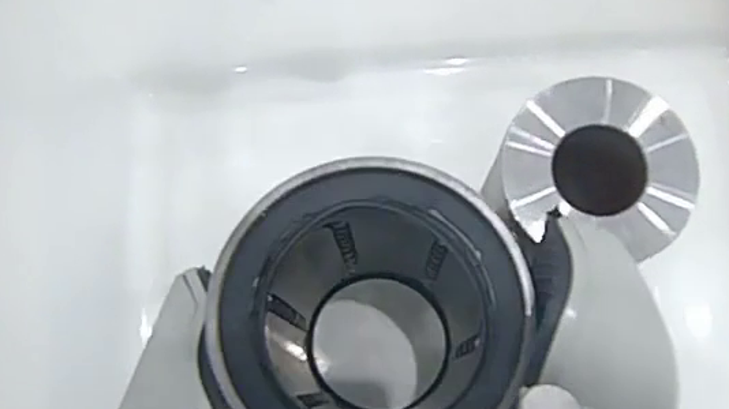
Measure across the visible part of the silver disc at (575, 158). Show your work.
Physical span ≈ 3.8 cm
Endpoints: (501, 144), (698, 183)
Apparent span = √((698 - 501)² + (183 - 144)²) = 201 px
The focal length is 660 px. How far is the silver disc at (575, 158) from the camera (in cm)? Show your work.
Depth = focal length × physical span / apparent span = 660 × 3.8 / 201 = 12.5 cm
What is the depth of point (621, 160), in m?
0.123
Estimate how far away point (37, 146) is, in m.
0.147
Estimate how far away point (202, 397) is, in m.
0.098
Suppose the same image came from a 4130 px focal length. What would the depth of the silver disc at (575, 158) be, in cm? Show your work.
Depth = focal length × physical span / apparent span = 4130 × 3.8 / 201 = 78.1 cm
